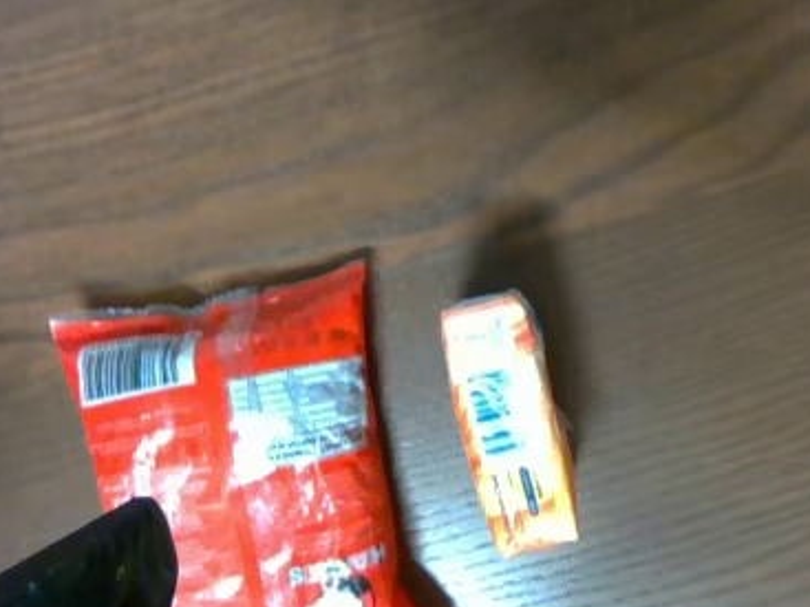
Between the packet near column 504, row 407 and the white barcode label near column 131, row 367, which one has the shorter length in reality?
the white barcode label

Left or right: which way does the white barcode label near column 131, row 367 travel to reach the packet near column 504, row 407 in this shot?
right

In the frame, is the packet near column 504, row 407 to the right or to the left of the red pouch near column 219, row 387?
right

